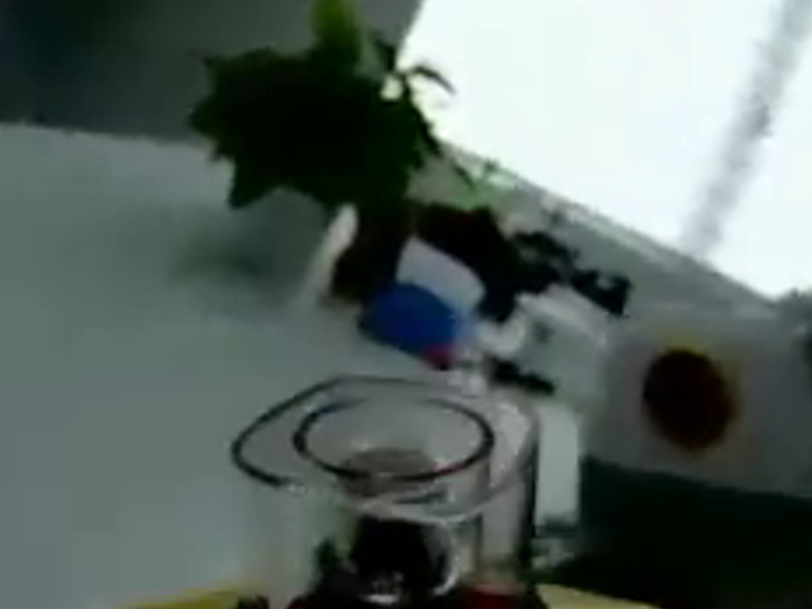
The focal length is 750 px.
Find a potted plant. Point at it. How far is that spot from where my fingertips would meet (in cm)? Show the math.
Where the fingertips would meet: pixel (352, 567), depth ≈ 12.4 cm
Potted plant: pixel (320, 127), depth ≈ 96.6 cm
Forward = object depth − fingertip depth = 96.6 − 12.4 = 84.2 cm
Right of the fingertips ≈ -6.0 cm
Down from the fingertips ≈ -25.2 cm
Total distance = √(forward² + right² + down²) = √(84.2² + (-6.0)² + (-25.2)²) = 88.1 cm
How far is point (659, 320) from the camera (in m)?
0.191
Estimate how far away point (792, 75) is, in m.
1.993
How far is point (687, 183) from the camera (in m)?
2.170
